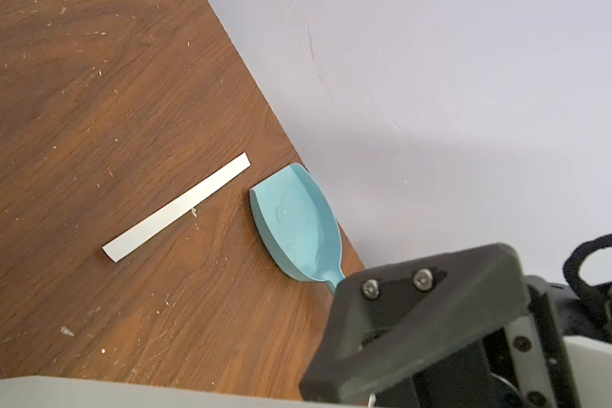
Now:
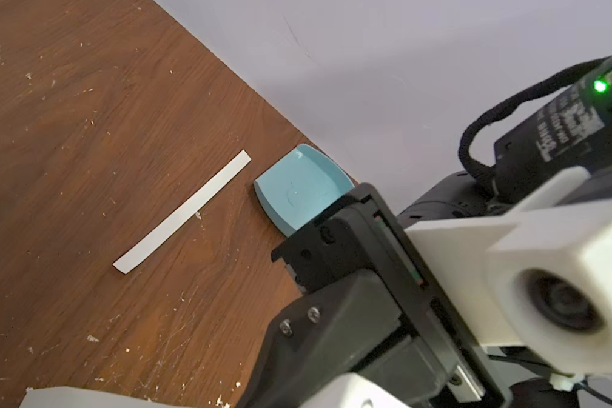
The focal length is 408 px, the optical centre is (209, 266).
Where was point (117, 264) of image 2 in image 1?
[107, 248]
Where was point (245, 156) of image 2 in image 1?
[245, 160]
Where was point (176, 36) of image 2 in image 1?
[198, 6]
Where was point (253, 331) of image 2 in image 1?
[228, 349]
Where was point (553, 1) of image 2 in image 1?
[552, 107]
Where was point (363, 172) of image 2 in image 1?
[338, 205]
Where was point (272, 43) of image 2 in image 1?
[289, 50]
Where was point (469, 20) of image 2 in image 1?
[479, 98]
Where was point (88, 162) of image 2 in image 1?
[90, 119]
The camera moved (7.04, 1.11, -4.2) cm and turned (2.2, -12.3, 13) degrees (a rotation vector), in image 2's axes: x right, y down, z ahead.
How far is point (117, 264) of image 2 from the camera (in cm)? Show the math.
Match in image 1: (107, 248)
Lens distortion: small
Without the rotation = (107, 248) rotated by (-2.2, 12.3, -13) degrees = (196, 277)
Disparity in x = 196 - 117 = 79 px
Pixels from centre = 196 - 209 = -13 px
Depth = (focal length × move right - pixels from centre × move ahead) / disparity = (408 × 7.04 - (-13) × (-4.2)) / 79 = (2872.32 - 54.6) / 79 = 2817.72 / 79 = 35.7 cm
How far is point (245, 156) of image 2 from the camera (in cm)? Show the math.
Match in image 1: (245, 160)
Lens distortion: small, but non-square pixels can throw off triangulation
Estimated depth ≈ 49.2 cm
